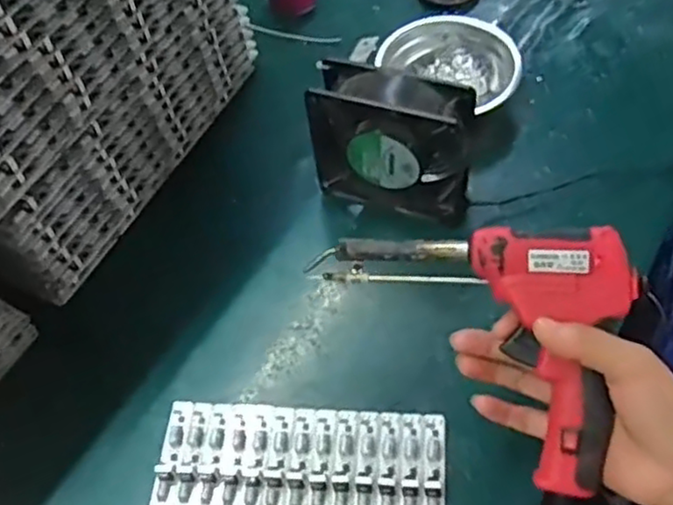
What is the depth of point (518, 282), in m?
0.391
